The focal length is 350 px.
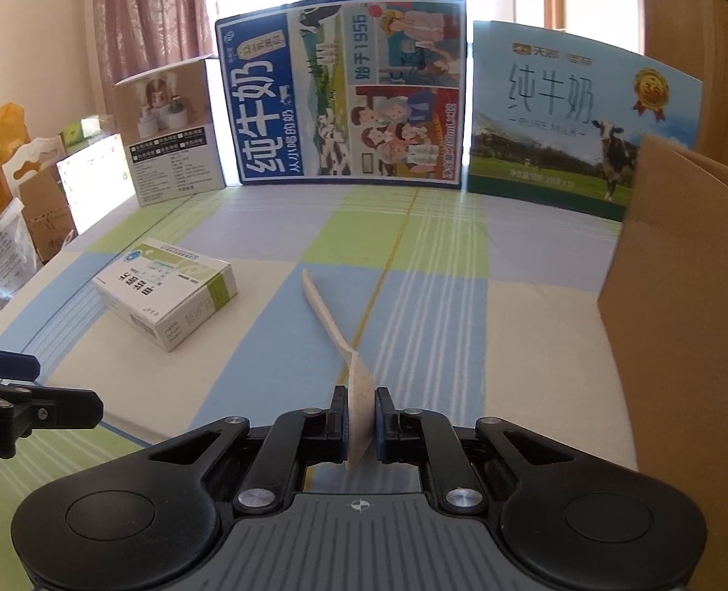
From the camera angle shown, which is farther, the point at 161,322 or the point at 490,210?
the point at 490,210

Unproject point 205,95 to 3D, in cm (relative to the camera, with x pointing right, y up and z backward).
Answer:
(-19.1, 24.5, -35.1)

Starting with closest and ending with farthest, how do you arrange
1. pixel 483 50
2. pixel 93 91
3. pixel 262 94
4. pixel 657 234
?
pixel 657 234 → pixel 483 50 → pixel 262 94 → pixel 93 91

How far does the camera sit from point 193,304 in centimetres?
21.2

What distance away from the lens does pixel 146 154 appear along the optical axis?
37.2cm

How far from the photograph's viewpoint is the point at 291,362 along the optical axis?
195 millimetres

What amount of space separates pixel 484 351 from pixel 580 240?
0.191m

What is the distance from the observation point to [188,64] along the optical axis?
1.045 ft

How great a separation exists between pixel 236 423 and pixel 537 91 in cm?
37.6

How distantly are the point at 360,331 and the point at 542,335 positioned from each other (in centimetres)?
11.4

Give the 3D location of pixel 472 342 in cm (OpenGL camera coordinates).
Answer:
(6.4, -2.7, -20.1)

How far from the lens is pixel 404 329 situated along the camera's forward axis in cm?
21.2

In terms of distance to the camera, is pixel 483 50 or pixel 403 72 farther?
pixel 403 72

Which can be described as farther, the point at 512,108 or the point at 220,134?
the point at 220,134

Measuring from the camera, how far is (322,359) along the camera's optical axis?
0.644 ft

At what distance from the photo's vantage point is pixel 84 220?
803mm

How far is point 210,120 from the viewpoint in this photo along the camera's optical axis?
372mm

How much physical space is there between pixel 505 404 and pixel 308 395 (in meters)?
0.102

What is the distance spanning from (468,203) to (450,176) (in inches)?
1.68

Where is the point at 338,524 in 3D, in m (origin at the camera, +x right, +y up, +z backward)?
(-0.004, -0.037, -0.049)

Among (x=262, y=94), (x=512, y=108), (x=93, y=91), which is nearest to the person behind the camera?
(x=512, y=108)

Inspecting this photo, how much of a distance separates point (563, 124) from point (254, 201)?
13.79 inches

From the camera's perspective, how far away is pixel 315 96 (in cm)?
34.3
